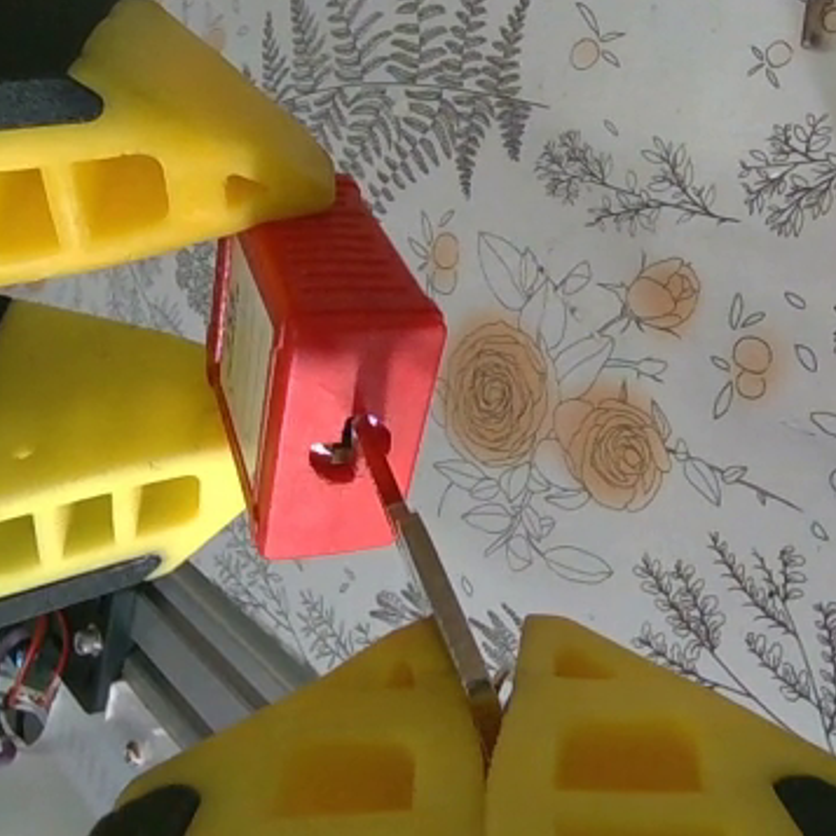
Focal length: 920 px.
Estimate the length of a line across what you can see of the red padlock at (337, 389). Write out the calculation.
Real size ≈ 4.7 cm
Endpoints: (292, 218), (379, 546)
Apparent size = √((379 - 292)² + (546 - 218)²) = 339 px
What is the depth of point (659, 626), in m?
0.21
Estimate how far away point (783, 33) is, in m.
0.19
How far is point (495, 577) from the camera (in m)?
0.24
